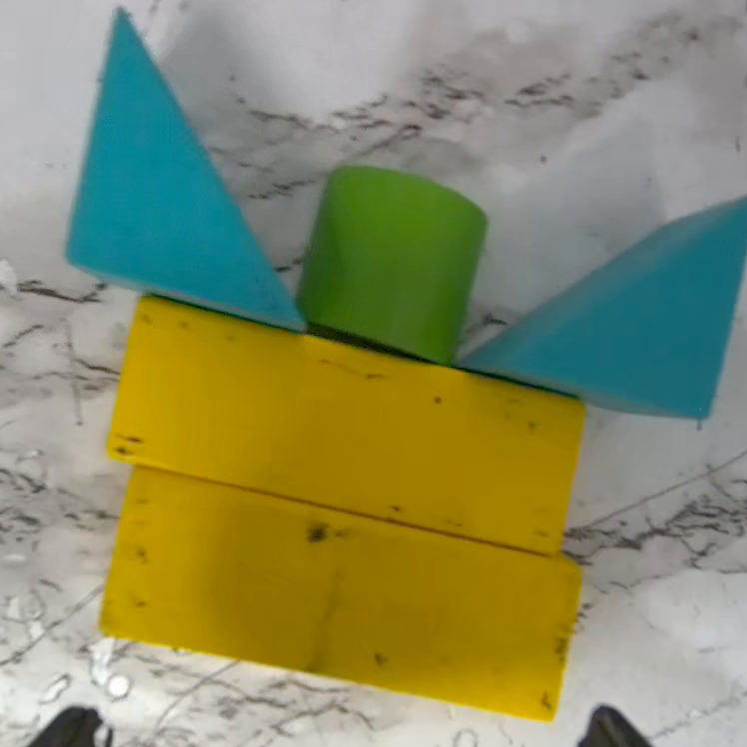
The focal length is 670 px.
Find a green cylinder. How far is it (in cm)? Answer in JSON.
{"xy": [395, 260], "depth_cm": 12.8}
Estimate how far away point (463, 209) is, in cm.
13.1
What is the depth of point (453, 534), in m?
0.131
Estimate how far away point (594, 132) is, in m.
0.149
